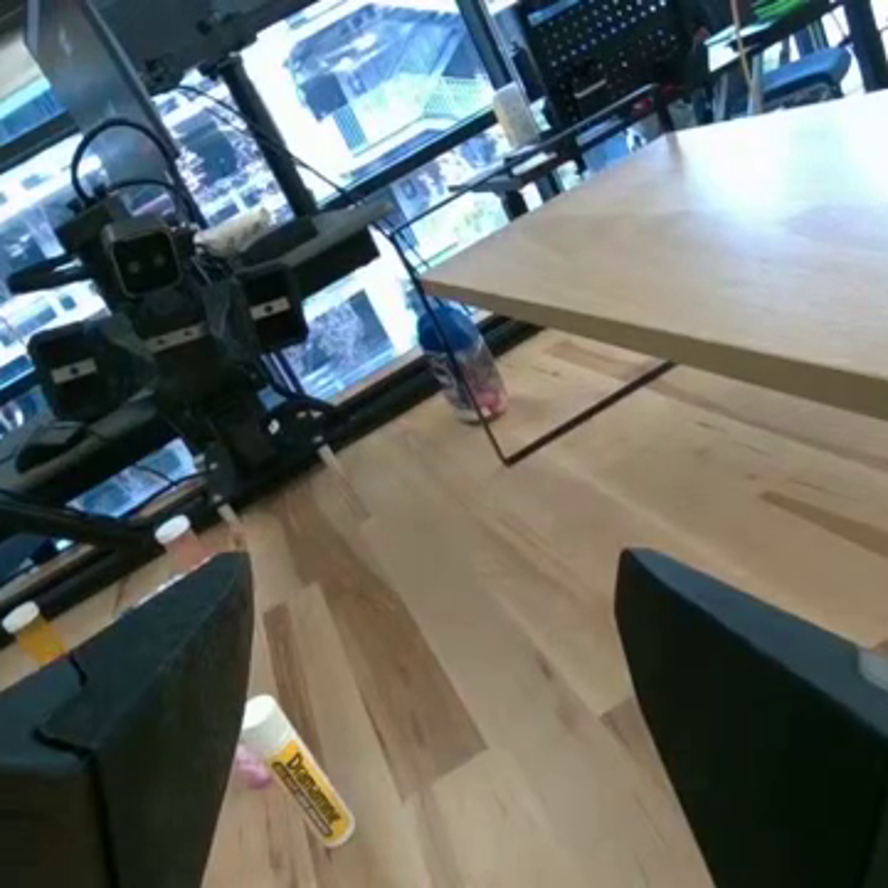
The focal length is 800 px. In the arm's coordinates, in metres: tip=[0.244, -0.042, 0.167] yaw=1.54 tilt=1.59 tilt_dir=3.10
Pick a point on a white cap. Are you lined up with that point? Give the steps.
White cap: pixel (265, 726)
Spot straight below the gripper: below the picture
Error right in the picture ≈ -0.116 m
Error up in the picture ≈ 0.159 m
Picture right, in the arm's axes = (cos(yaw), sin(yaw)) = (cos(1.54), sin(1.54)) = (0.031, 1.000)
Picture up, in the arm's axes = (-sin(yaw), cos(yaw)) = (-1.000, 0.031)
Move = error right * picture right + error up * picture up = -0.116 * (0.031, 1.000) + 0.159 * (-1.000, 0.031) = (-0.163, -0.111) m
New position = tip + move = (0.244, -0.042) + (-0.163, -0.111) = (0.081, -0.153) m
Length of the move = sqrt((-0.163)^2 + (-0.111)^2) = 0.197 m
Lined up (within 0.02 m)? 0.197 >= 0.02, so no
